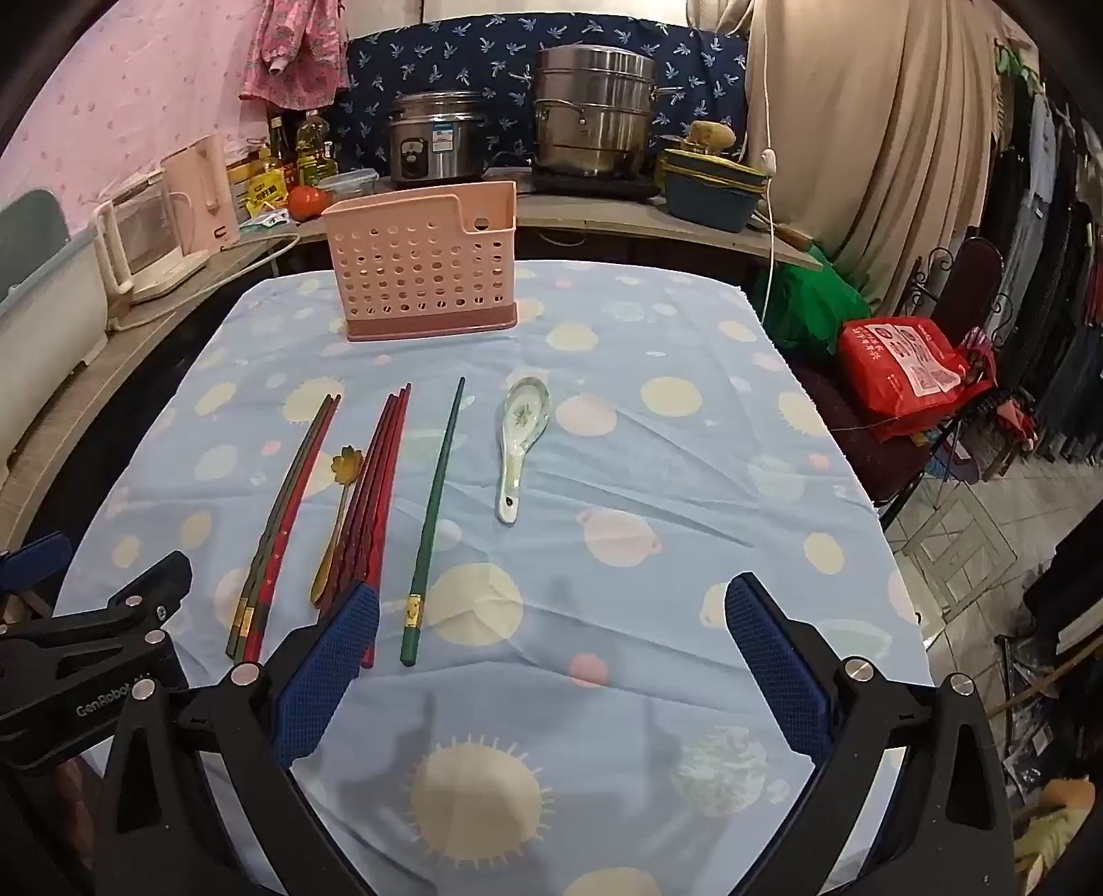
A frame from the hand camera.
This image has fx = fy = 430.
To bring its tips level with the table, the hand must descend ten centimetres.
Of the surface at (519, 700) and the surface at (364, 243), the surface at (364, 243) is higher.
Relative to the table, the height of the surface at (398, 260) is eight centimetres.
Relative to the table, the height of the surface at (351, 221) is thirteen centimetres.
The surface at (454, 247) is nine centimetres above the table.
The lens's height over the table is twenty-two centimetres.
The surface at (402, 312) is three centimetres above the table.
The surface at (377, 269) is eight centimetres above the table.
